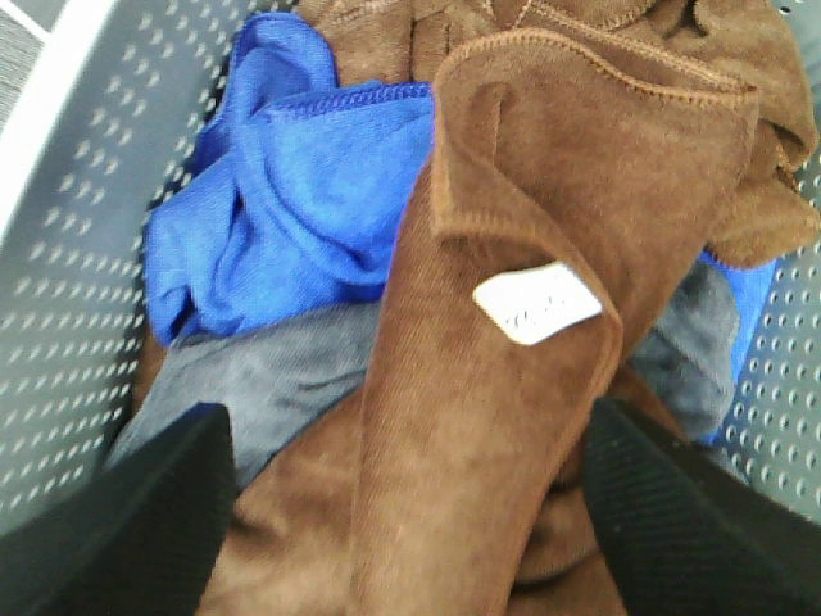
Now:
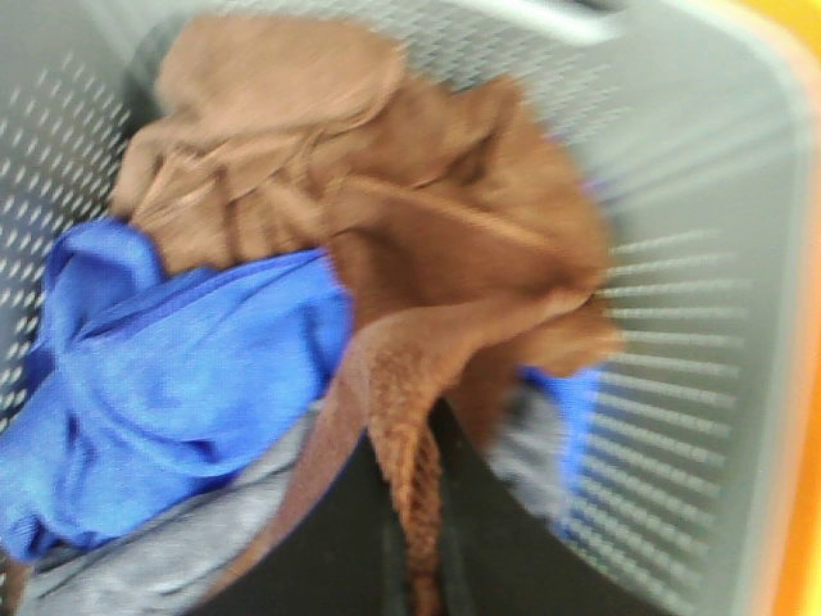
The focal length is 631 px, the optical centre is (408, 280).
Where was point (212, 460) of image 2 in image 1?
[363, 268]
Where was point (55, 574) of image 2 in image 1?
[197, 348]
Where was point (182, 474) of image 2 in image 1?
[333, 276]
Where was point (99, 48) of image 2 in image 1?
out of view
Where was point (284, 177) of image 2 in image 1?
[470, 2]
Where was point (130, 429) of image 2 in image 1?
[292, 216]
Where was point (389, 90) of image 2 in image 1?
out of view
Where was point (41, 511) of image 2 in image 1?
[194, 285]
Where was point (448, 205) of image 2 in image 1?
[645, 45]
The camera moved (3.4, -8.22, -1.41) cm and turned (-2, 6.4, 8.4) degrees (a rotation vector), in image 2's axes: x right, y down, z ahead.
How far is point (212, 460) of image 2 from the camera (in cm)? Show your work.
In image 1: (363, 268)
Lens distortion: small
Corrected for the turn = (363, 268) rotated by (2, -6.4, -8.4) degrees = (289, 258)
Disparity in y = 258 - 460 = -202 px
Pixels from centre = 258 - 280 = -22 px
Depth = (focal length × move down - pixels from centre × move ahead) / disparity = (631 × (-8.22) - (-22) × (-1.41)) / (-202) = (-5186.82 - 31.02) / (-202) = -5217.84 / (-202) = 25.8 cm
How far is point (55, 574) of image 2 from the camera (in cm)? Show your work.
In image 1: (197, 348)
Lens distortion: small
Corrected for the turn = (197, 348) rotated by (2, -6.4, -8.4) degrees = (128, 365)
Disparity in y = 365 - 574 = -209 px
Pixels from centre = 365 - 280 = 85 px
Depth = (focal length × move down - pixels from centre × move ahead) / disparity = (631 × (-8.22) - 85 × (-1.41)) / (-209) = (-5186.82 - (-119.85)) / (-209) = -5066.97 / (-209) = 24.2 cm
